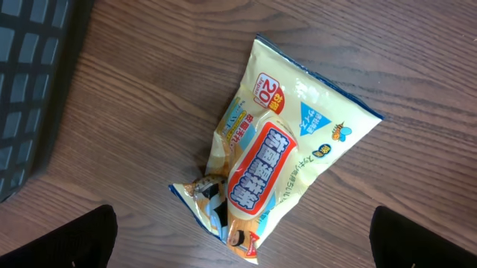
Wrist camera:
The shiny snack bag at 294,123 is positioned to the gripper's right.
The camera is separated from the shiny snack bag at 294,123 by eight inches.
